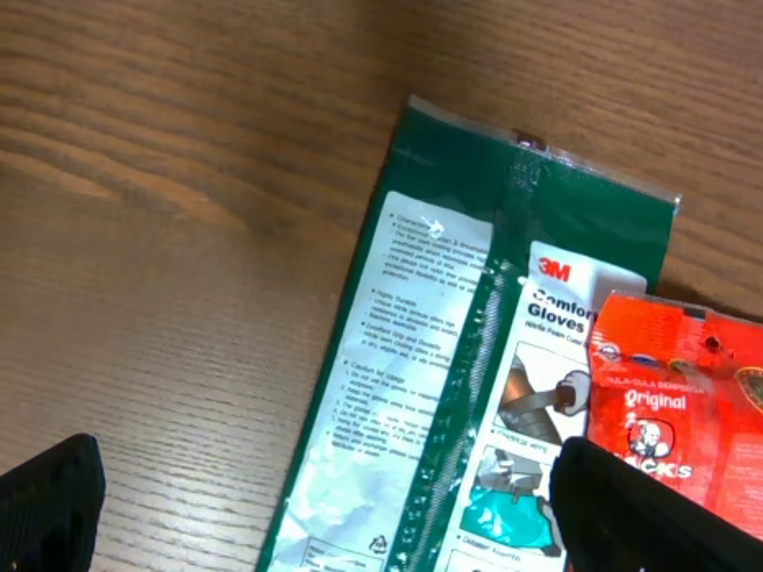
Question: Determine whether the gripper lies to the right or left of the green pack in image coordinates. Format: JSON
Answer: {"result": "left"}

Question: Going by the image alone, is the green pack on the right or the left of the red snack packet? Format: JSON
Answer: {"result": "left"}

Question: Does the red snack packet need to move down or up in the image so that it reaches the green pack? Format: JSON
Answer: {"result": "up"}

